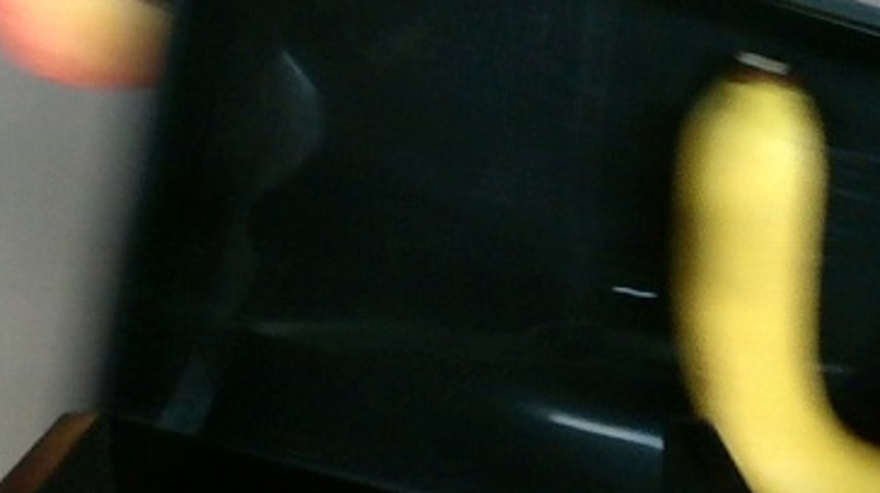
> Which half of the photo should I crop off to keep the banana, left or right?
left
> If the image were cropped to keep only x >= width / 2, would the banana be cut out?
no
